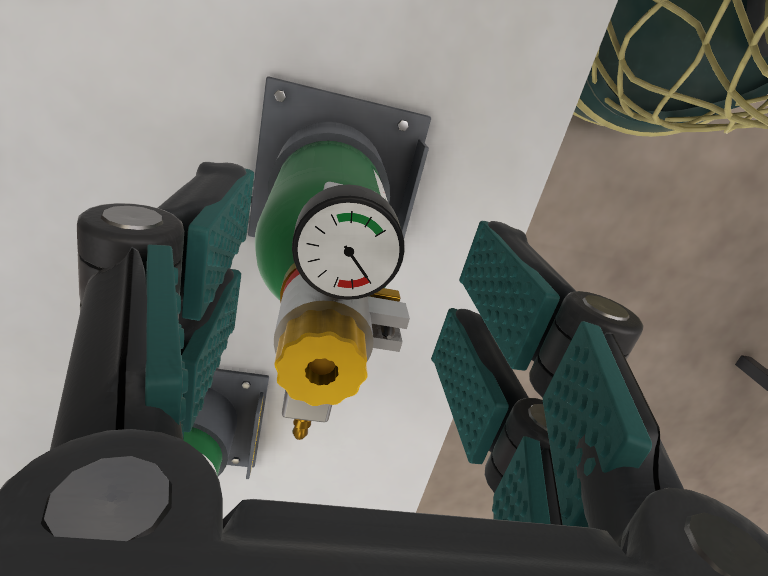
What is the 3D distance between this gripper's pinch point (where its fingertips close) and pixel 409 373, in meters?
0.420

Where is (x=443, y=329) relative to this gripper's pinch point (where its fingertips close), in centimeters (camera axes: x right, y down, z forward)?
(2.7, 1.0, 2.2)

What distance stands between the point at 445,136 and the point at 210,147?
0.669ft

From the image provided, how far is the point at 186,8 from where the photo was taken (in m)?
0.357

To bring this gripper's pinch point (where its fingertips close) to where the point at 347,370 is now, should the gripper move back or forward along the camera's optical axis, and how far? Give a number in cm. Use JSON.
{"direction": "forward", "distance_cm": 4.7}

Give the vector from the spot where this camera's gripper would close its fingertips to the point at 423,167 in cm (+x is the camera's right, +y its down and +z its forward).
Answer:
(4.0, -10.2, 26.0)

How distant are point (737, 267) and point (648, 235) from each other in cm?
32.7

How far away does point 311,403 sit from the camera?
181 millimetres

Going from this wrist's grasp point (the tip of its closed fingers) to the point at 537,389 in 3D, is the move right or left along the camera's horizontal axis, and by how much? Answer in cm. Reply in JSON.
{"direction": "right", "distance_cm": 4.1}

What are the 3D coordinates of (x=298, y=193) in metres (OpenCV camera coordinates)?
(-0.045, -0.050, 0.250)

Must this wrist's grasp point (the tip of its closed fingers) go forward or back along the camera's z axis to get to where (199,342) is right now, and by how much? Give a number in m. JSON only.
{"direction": "back", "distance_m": 0.025}

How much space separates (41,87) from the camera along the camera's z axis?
37.2cm

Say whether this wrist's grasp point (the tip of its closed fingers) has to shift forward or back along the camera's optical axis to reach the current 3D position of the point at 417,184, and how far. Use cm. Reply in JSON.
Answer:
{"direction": "forward", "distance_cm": 26.6}

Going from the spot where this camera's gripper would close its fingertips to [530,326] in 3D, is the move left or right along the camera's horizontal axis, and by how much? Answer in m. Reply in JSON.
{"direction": "right", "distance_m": 0.039}

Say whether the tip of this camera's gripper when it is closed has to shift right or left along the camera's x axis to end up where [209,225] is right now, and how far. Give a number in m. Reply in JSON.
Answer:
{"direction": "left", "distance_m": 0.024}

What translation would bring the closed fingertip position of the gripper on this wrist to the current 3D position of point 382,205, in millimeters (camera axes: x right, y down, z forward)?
(7, -30, 25)

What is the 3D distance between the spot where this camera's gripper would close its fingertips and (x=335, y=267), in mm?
34

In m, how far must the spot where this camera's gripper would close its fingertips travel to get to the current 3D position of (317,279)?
0.037

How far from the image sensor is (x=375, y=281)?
16.5 cm

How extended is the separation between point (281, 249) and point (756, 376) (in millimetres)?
1782
